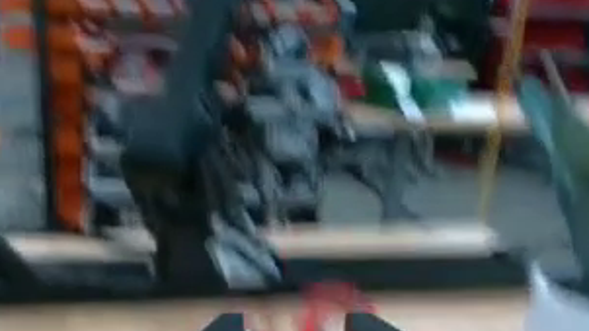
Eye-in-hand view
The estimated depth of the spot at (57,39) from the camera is 2.31 meters.
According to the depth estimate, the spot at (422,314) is 0.55 meters from the camera.
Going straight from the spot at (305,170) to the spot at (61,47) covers 1.01 meters.
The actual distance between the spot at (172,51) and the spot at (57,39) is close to 1.98 meters.
